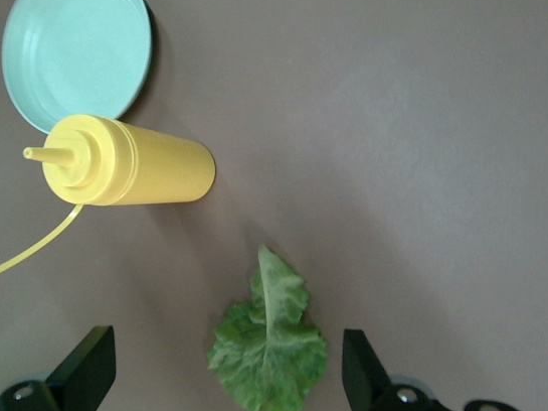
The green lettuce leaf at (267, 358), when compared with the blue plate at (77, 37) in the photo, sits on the right.
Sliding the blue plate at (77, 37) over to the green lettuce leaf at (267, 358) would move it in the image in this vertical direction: down.
